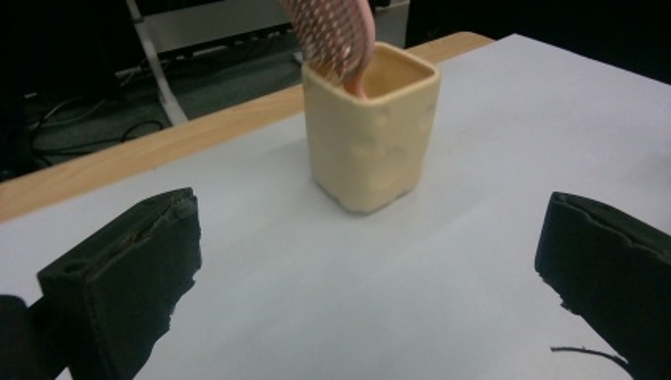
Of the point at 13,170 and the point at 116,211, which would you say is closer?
the point at 116,211

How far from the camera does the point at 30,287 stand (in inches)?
9.84

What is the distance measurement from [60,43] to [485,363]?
1692 mm

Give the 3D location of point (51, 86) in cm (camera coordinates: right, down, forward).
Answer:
(-116.9, -42.9, 140.2)

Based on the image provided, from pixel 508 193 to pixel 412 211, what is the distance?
94mm

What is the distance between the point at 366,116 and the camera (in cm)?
22.1

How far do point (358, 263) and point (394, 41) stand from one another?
207.9 cm

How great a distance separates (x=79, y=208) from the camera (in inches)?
12.04

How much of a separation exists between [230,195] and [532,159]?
30.0cm

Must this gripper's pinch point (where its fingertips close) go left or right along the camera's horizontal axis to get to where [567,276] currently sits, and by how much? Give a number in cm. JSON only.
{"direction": "right", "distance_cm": 4.4}

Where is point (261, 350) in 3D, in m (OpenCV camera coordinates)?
(-0.046, 0.101, 0.216)

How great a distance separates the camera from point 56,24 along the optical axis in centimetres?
124.2

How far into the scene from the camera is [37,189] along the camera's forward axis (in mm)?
354

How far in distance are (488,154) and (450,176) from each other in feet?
0.19

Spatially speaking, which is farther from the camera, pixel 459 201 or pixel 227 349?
pixel 459 201

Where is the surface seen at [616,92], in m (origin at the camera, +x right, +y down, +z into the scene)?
(0.362, -0.126, 0.439)

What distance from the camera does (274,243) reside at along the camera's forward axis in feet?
0.90

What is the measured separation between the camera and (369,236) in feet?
0.92

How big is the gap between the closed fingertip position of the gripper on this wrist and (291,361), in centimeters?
14.3

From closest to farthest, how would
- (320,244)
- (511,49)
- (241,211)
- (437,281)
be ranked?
1. (437,281)
2. (320,244)
3. (241,211)
4. (511,49)

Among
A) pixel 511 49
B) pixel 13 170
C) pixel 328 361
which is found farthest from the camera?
pixel 13 170

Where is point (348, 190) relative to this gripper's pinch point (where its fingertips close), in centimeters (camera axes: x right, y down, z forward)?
(0.1, -0.7, 16.1)

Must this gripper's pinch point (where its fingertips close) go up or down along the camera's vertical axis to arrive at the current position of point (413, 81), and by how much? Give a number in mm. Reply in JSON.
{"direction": "up", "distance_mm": 92}

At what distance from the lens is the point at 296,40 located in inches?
83.25

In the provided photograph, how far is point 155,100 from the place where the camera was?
1.64 meters

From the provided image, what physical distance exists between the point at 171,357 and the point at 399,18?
2570mm

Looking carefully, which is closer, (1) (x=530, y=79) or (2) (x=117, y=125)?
(1) (x=530, y=79)
